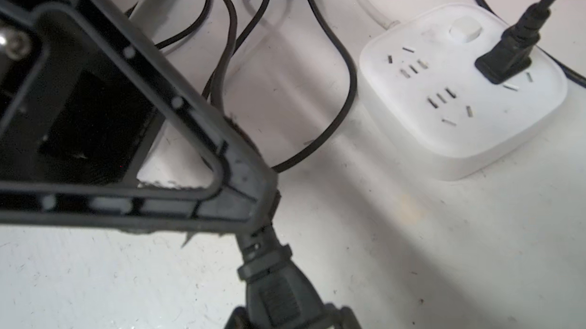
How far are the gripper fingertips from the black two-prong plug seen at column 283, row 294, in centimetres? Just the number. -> 1.5
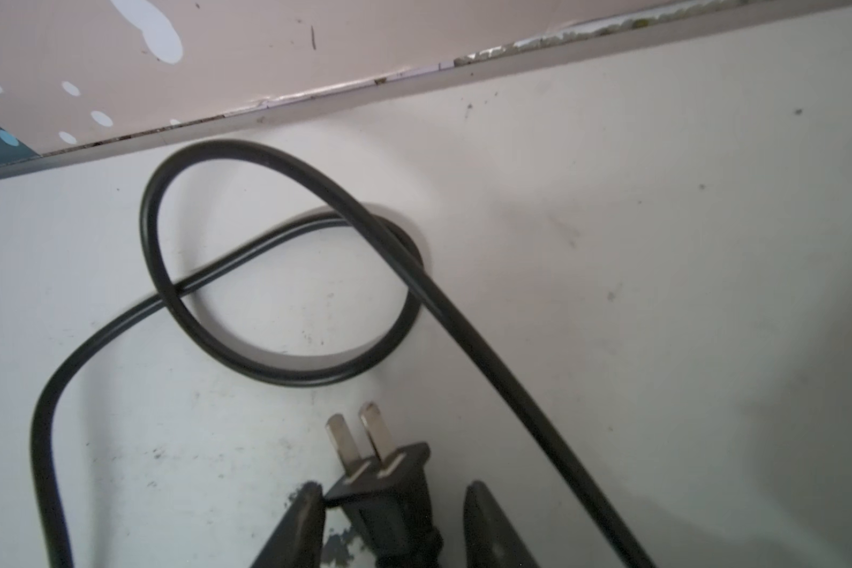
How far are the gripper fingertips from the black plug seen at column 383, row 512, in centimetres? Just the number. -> 1.1
